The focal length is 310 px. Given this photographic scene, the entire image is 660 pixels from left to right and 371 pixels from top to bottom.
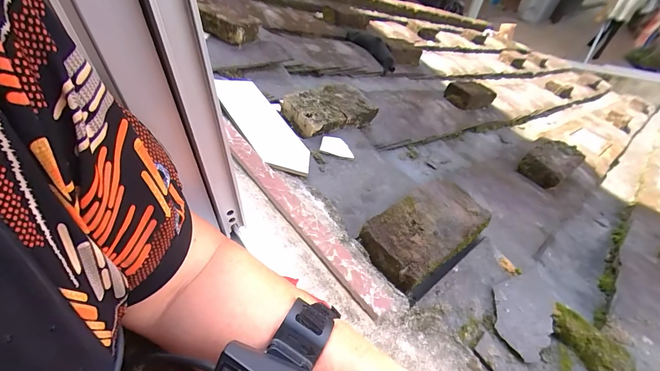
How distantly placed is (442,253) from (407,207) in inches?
3.61

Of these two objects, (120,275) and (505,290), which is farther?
(505,290)

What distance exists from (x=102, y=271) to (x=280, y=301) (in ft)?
0.389

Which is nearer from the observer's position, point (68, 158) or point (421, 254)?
point (68, 158)

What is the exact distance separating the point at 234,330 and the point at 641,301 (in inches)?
29.90

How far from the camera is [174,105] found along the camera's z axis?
0.764 ft

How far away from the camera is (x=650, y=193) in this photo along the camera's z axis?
116.3 cm

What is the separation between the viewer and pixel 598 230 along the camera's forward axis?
88.0 cm

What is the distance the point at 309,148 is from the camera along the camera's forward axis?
2.154ft

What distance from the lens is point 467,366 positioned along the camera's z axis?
381mm

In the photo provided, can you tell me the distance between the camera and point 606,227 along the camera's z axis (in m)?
0.910

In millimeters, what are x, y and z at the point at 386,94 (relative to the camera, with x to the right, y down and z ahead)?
(190, -305, 1041)

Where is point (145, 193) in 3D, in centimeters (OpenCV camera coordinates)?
(-11.4, 0.5, 19.2)

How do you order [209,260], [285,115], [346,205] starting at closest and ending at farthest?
[209,260] → [346,205] → [285,115]

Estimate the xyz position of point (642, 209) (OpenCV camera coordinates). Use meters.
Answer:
(1.049, 0.081, 1.043)

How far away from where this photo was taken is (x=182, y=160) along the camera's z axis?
0.272 m

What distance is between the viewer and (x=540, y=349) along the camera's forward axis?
0.423 metres

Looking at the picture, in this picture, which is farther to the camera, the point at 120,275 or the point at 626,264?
the point at 626,264

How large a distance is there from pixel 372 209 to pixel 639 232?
2.791 feet

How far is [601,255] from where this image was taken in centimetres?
80.4

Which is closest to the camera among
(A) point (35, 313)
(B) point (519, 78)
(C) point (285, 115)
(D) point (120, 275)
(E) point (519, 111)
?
(A) point (35, 313)

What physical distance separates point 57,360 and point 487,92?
1415 mm

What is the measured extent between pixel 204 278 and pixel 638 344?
0.663 m
